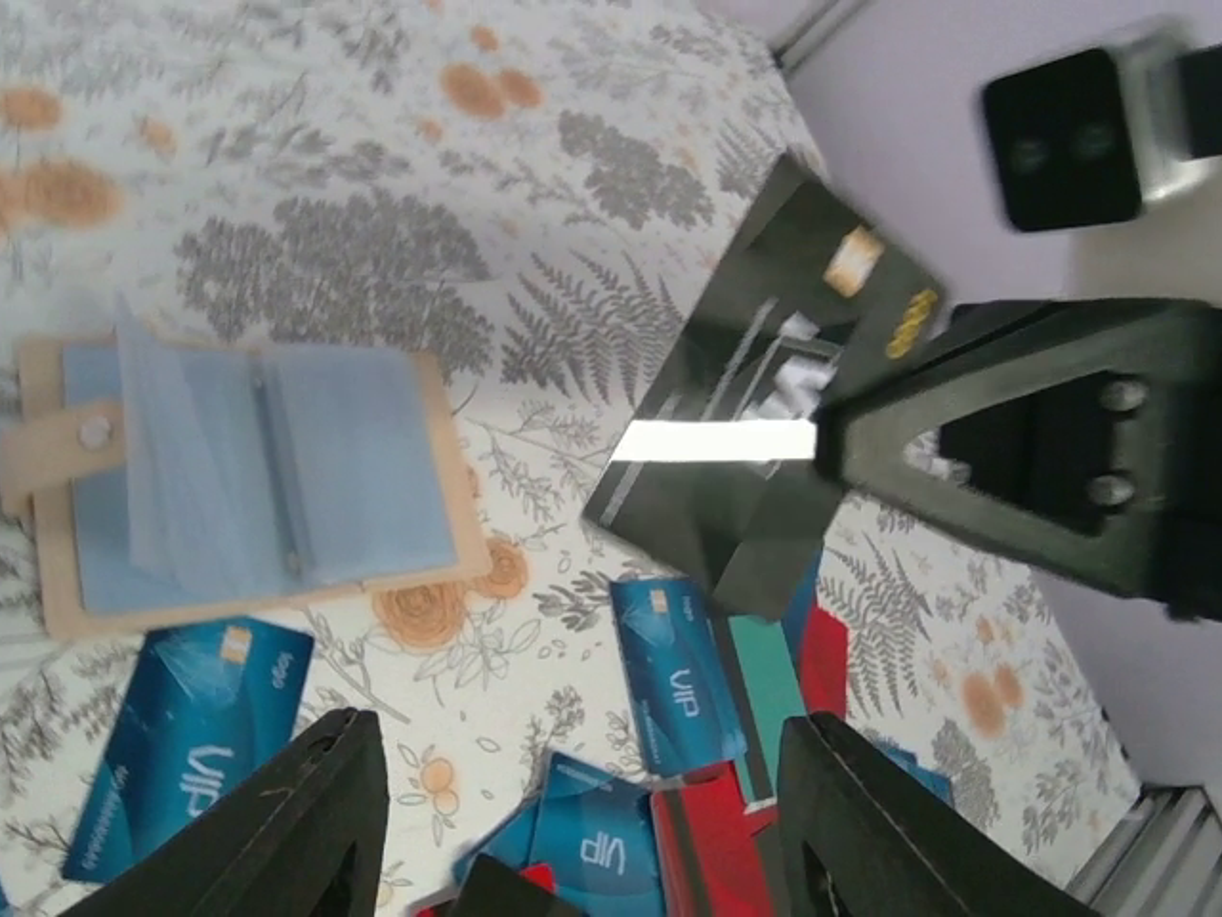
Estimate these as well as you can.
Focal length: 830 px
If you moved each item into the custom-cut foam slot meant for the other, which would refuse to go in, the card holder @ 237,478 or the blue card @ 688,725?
The card holder.
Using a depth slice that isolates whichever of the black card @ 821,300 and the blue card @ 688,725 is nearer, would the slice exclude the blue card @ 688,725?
Yes.
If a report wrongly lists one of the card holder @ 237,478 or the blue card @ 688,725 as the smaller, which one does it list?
The card holder.
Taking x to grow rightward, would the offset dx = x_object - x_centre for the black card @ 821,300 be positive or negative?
Positive.
